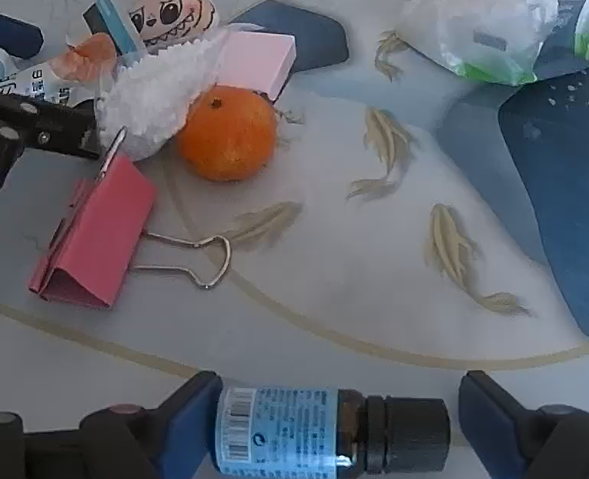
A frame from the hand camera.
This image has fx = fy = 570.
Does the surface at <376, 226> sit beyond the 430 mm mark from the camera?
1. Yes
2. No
2. No
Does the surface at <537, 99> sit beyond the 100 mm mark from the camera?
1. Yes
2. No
1. Yes
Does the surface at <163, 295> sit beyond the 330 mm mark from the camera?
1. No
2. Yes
1. No
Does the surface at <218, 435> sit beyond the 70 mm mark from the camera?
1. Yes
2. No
1. Yes
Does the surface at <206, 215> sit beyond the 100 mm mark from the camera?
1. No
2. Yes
2. Yes
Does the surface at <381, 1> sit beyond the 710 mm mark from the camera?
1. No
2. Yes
1. No
